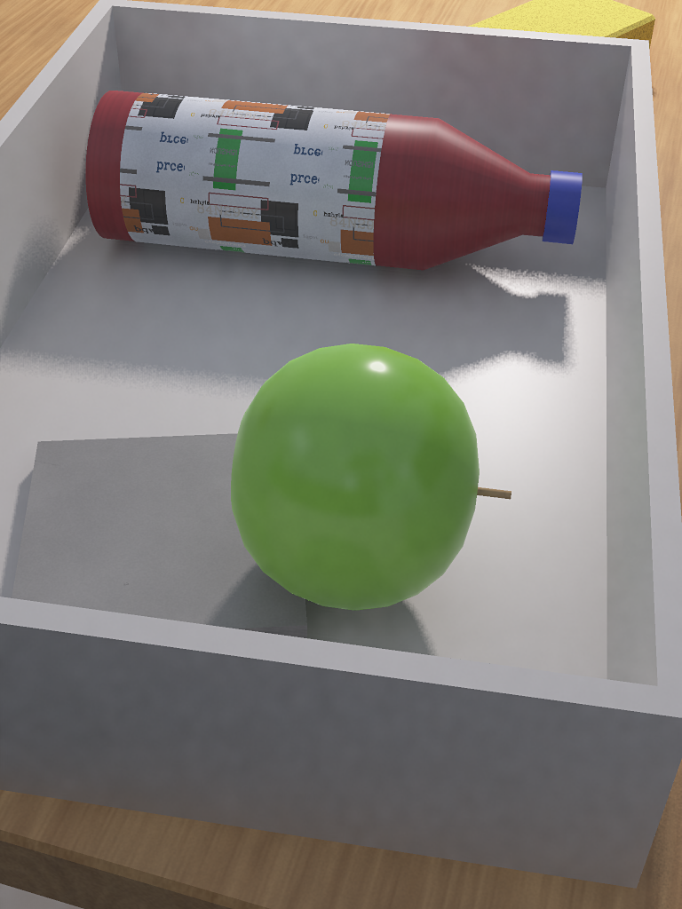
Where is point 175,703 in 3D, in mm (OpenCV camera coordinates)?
(-41, 62, 298)

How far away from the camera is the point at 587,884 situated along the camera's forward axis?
32.1 cm

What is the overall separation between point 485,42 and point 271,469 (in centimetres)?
30.6

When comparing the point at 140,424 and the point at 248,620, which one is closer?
the point at 248,620

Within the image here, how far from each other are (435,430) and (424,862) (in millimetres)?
118

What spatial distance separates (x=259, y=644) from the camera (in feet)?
0.933

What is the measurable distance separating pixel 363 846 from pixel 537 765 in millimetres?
64

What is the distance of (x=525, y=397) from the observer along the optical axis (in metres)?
0.470

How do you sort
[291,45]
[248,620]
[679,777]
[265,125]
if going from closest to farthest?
[679,777], [248,620], [265,125], [291,45]

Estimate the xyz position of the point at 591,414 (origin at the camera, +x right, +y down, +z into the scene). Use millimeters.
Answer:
(96, -15, 462)

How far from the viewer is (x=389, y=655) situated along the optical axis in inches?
11.12

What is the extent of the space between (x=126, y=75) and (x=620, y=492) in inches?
13.68

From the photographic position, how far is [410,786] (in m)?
0.306

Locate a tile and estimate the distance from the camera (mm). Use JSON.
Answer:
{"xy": [146, 535], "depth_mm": 399}

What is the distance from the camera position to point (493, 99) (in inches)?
22.54

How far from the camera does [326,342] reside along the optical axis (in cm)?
49.5

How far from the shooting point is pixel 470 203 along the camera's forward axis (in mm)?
496

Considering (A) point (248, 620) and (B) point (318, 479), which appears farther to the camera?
(A) point (248, 620)
